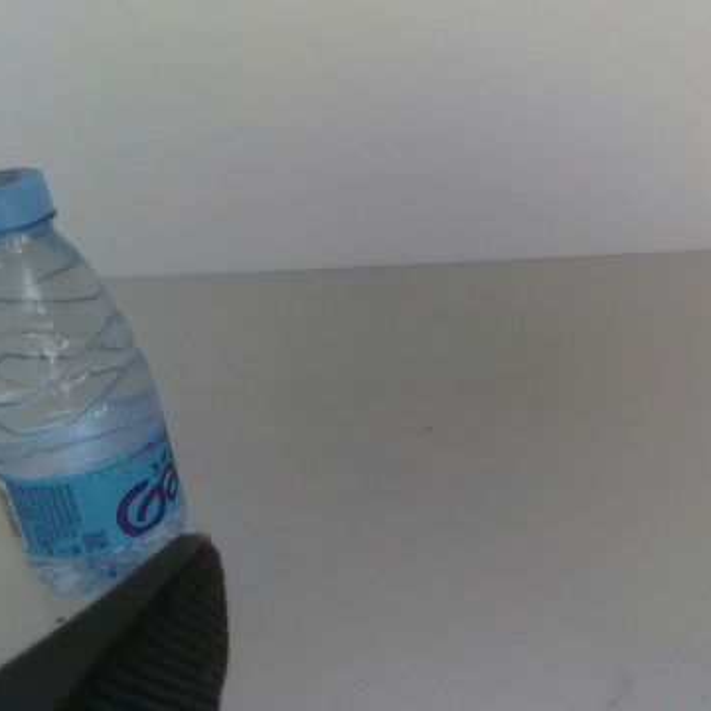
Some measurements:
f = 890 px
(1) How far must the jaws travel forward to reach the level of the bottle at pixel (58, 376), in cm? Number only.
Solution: 18.5
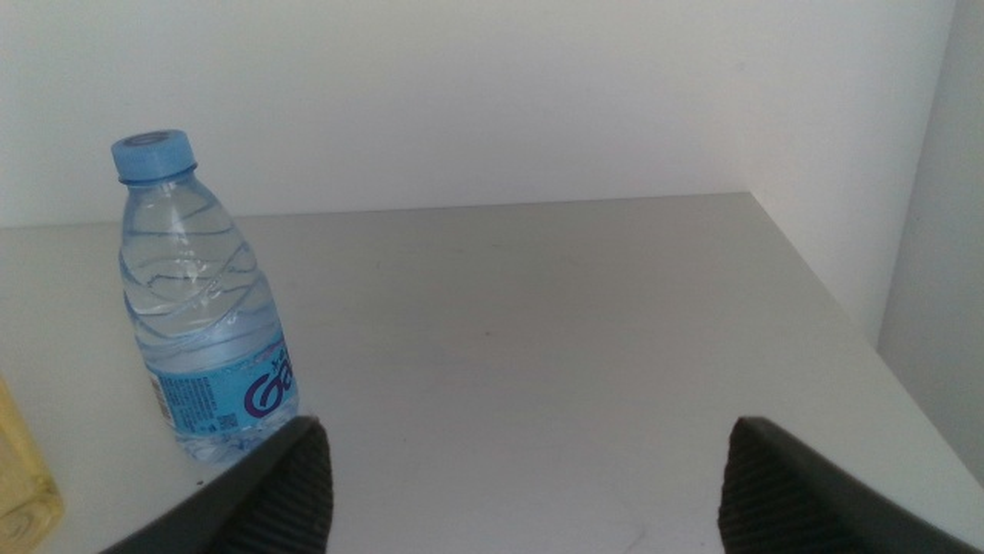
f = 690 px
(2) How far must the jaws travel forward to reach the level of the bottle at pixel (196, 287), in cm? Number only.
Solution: 18.4
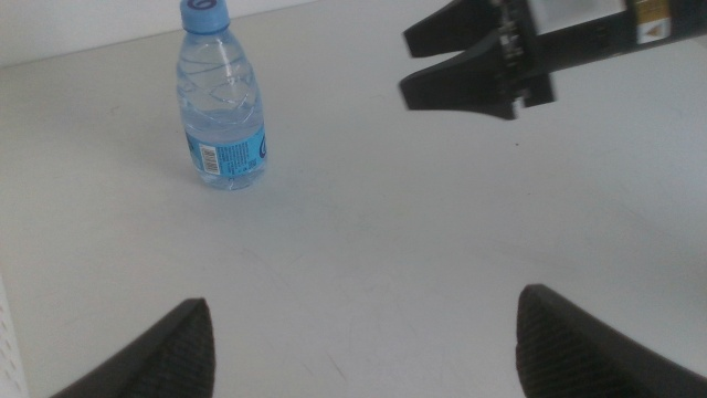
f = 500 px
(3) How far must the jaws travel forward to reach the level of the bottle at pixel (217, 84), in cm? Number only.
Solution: 28.2
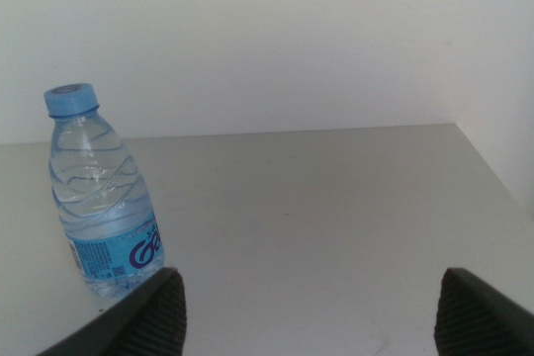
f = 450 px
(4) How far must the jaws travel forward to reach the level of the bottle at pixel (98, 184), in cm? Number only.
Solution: 18.4
